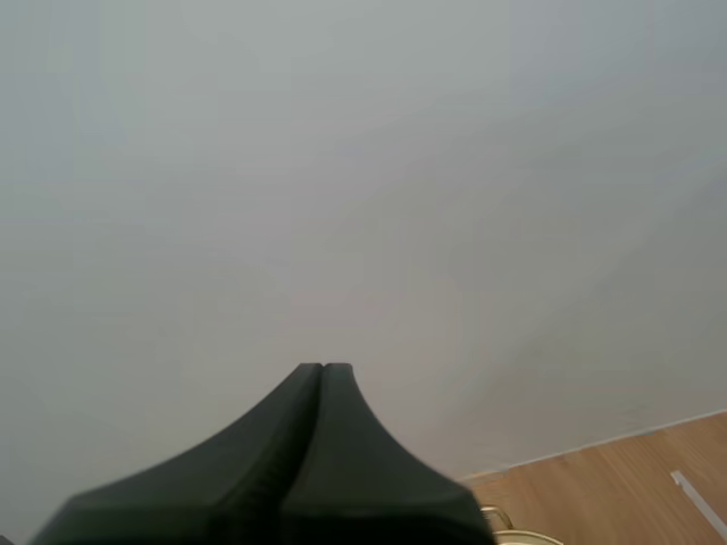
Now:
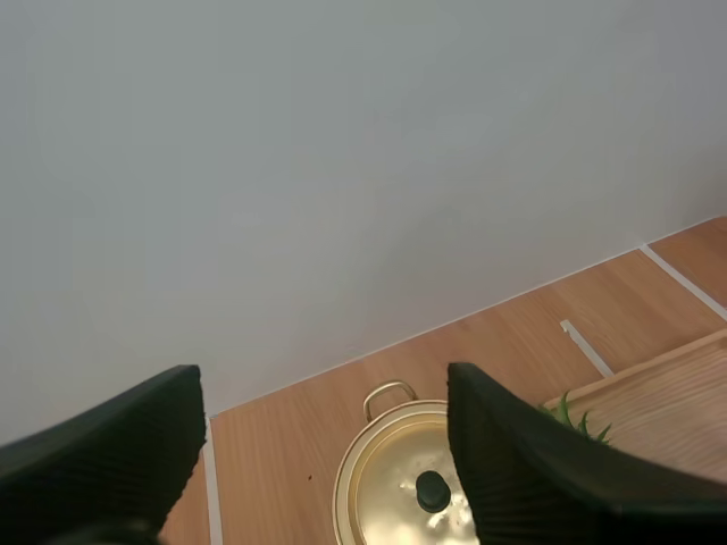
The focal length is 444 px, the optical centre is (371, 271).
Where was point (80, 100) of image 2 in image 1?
[279, 249]
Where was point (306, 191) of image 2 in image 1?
[425, 321]
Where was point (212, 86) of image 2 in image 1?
[367, 243]
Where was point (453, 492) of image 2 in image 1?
out of view
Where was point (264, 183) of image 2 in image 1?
[393, 313]
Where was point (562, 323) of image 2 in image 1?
[674, 474]
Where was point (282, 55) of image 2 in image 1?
[419, 223]
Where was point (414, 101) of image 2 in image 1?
[519, 256]
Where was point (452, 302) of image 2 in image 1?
[551, 436]
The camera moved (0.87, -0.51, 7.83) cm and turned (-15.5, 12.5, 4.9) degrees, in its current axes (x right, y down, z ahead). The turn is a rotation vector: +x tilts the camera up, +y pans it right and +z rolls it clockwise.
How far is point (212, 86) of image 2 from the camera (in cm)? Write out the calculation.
In image 1: (367, 243)
Lens distortion: small
Corrected for the turn = (367, 243) rotated by (15.5, -12.5, -4.9) degrees = (257, 119)
Disparity in x = 257 - 212 = 45 px
Pixels from centre = 257 - 371 = -114 px
Depth = (focal length × move right - pixels from centre × move ahead) / disparity = (444 × 0.87 - (-114) × 7.83) / 45 = (386.28 - (-892.62)) / 45 = 1278.9 / 45 = 28.4 cm
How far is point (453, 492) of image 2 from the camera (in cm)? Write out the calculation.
In image 1: out of view, so can't triangulate
Depth by eye ≈ 36.0 cm
